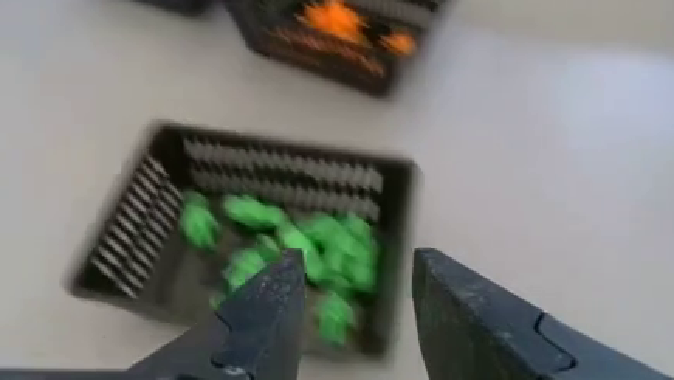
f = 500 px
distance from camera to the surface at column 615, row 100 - 380 mm
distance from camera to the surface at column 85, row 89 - 384 mm
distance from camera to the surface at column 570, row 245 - 309 mm
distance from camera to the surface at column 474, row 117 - 369 mm
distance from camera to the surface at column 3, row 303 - 281 mm
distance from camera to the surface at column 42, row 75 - 394 mm
